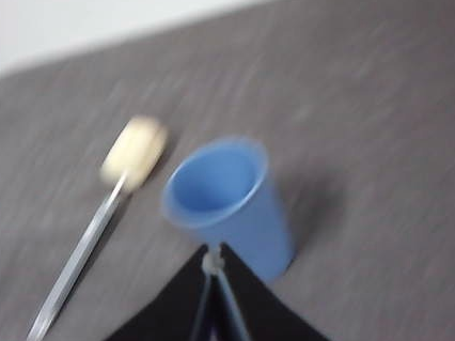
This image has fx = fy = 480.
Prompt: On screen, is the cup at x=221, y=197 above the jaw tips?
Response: Yes.

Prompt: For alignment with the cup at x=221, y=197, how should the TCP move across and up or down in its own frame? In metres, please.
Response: Right: 0.007 metres / down: 0.105 metres.

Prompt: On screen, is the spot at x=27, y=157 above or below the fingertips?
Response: Above.

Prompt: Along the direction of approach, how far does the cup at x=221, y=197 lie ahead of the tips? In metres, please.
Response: ~0.261 metres.

